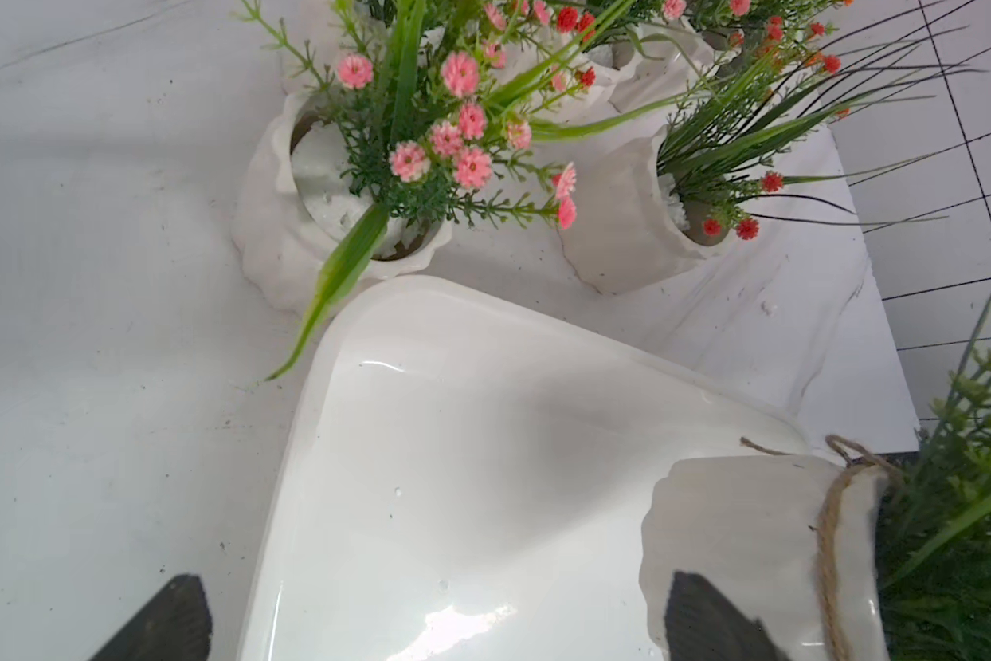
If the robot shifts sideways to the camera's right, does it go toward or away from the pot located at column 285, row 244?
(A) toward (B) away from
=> B
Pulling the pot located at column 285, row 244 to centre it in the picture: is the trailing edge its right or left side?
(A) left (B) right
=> A
